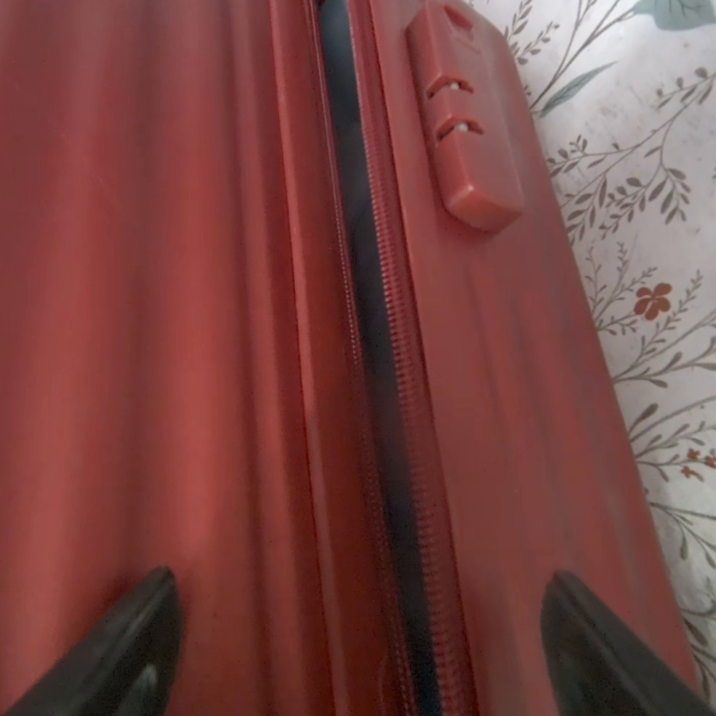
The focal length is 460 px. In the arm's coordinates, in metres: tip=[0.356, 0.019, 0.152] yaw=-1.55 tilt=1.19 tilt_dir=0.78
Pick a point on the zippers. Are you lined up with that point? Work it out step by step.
Zippers: at (409, 435)
Going straight down, the gripper lands at: (615, 567)
Gap right in the picture: about -0.001 m
Gap up in the picture: about 0.033 m
Picture right, in the arm's axes = (cos(yaw), sin(yaw)) = (cos(-1.55), sin(-1.55)) = (0.021, -1.000)
Picture up, in the arm's axes = (-sin(yaw), cos(yaw)) = (1.000, 0.021)
Move = gap right * picture right + gap up * picture up = -0.001 * (0.021, -1.000) + 0.033 * (1.000, 0.021) = (0.033, 0.002) m
New position = tip + move = (0.356, 0.019) + (0.033, 0.002) = (0.389, 0.021) m
Distance to move = sqrt(0.033^2 + 0.002^2) = 0.033 m
Lined up (within 0.02 m)? 0.033 >= 0.02, so no
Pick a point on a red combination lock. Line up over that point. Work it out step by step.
Red combination lock: at (468, 114)
Going straight down, the gripper lands at: (615, 567)
Gap right in the picture: about 0.006 m (measured parallel to the ground, though from here the point appears left of the landing spot)
Gap up in the picture: about 0.123 m
Picture right, in the arm's axes = (cos(yaw), sin(yaw)) = (cos(-1.55), sin(-1.55)) = (0.021, -1.000)
Picture up, in the arm's axes = (-sin(yaw), cos(yaw)) = (1.000, 0.021)
Move = gap right * picture right + gap up * picture up = 0.006 * (0.021, -1.000) + 0.123 * (1.000, 0.021) = (0.123, -0.003) m
New position = tip + move = (0.356, 0.019) + (0.123, -0.003) = (0.479, 0.016) m
Distance to move = sqrt(0.123^2 + (-0.003)^2) = 0.123 m
Already lined up (within 0.02 m)? 0.123 >= 0.02, so no
